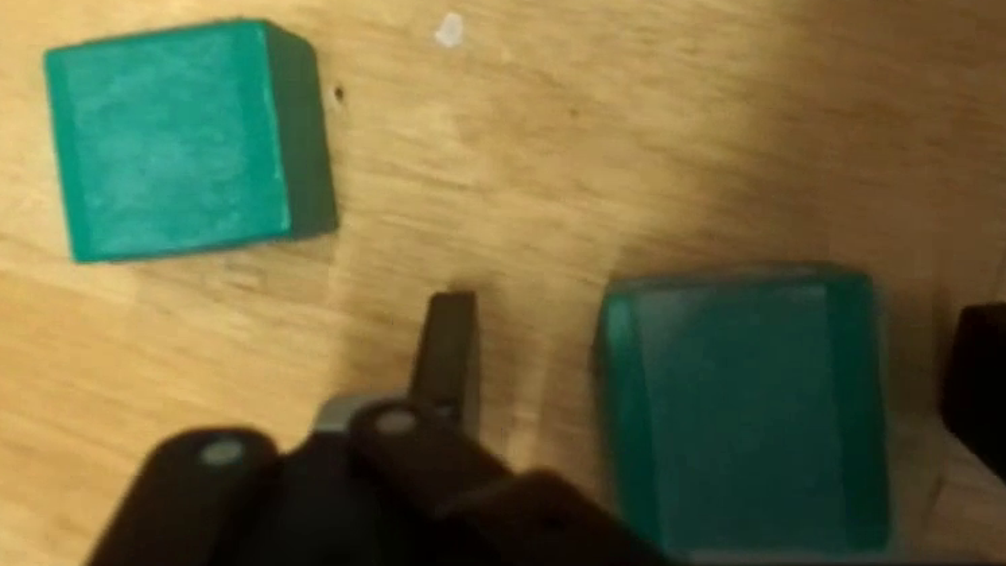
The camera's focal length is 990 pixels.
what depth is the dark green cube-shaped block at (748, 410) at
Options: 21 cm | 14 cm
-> 14 cm
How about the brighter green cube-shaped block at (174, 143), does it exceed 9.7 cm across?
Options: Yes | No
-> No
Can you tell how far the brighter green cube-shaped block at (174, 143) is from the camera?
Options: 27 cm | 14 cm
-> 14 cm
